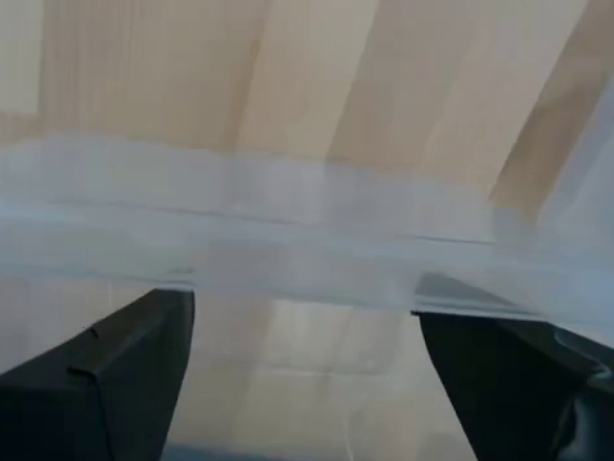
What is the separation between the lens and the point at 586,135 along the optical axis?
0.224m

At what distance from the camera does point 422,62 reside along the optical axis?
0.198 metres

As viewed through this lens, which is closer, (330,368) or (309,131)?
(309,131)

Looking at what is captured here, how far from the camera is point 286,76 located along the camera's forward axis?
193 millimetres

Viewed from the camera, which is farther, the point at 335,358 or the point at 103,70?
the point at 335,358

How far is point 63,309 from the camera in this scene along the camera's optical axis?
229 millimetres

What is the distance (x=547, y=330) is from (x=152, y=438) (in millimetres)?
76

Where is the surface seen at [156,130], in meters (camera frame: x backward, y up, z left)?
(-0.194, 0.048, 0.072)

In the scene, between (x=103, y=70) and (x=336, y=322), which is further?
(x=336, y=322)

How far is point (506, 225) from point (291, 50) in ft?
0.490

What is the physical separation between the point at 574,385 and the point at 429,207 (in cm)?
16.8

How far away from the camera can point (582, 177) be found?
9.19 inches

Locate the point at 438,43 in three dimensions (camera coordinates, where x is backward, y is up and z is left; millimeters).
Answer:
(-196, 86, -60)

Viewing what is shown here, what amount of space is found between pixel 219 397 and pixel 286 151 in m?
0.168

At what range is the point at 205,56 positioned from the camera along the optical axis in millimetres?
184

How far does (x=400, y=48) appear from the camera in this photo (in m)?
0.194

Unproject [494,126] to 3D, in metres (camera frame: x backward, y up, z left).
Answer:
(-0.216, 0.052, -0.093)

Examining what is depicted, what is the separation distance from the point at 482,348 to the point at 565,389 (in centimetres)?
2.1

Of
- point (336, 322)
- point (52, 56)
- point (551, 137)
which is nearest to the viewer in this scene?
point (52, 56)

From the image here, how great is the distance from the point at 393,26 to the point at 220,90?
0.083m

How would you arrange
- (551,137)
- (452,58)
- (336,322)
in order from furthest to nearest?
1. (336,322)
2. (551,137)
3. (452,58)

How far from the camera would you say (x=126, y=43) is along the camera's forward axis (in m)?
0.177

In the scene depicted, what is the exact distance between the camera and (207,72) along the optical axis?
187 millimetres
